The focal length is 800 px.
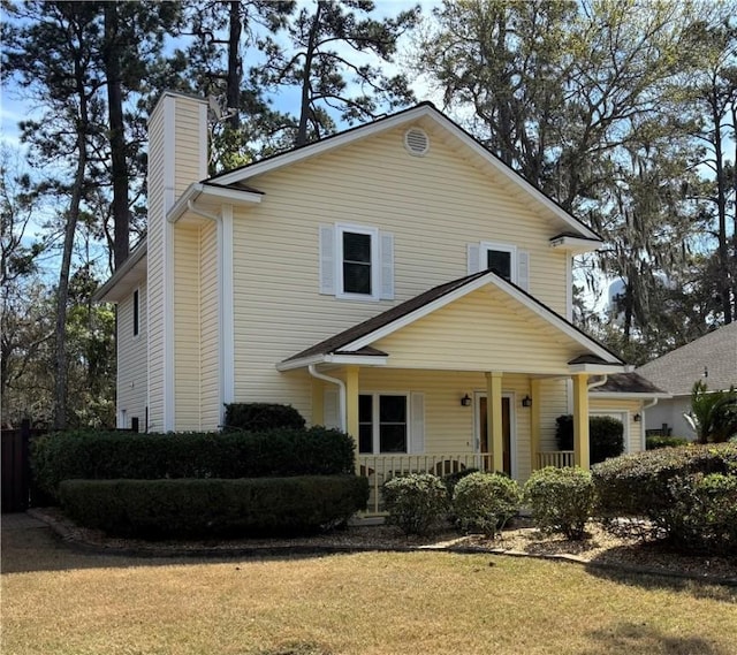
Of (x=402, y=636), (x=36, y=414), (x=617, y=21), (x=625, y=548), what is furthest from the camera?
(x=36, y=414)

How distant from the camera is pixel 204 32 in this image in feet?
93.6

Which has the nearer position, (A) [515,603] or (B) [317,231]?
(A) [515,603]

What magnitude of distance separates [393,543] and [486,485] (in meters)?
1.46

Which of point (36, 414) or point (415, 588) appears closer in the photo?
point (415, 588)

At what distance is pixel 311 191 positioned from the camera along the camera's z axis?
1452 cm

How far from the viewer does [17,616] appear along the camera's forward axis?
6812 millimetres

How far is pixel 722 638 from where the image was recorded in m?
6.05

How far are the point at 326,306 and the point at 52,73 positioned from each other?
15.7m

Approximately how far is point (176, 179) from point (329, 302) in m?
3.63

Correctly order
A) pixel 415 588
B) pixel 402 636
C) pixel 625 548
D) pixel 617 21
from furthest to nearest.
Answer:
pixel 617 21 → pixel 625 548 → pixel 415 588 → pixel 402 636

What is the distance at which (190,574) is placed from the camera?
8.45m

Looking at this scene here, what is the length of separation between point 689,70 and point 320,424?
58.9 feet

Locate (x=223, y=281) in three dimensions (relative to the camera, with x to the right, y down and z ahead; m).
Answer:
(-2.43, -0.78, 13.50)

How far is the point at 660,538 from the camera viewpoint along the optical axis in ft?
31.2

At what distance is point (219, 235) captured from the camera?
13.6 metres

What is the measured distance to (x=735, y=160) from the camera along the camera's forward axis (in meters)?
39.0

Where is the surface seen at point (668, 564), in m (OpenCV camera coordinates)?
(3.23, 2.55, 8.62)

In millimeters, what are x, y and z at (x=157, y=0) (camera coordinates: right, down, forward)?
(-6721, -10402, 25516)

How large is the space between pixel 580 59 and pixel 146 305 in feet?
51.0

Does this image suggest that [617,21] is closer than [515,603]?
No

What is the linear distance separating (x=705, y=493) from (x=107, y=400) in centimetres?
2570

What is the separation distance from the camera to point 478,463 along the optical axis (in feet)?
46.4
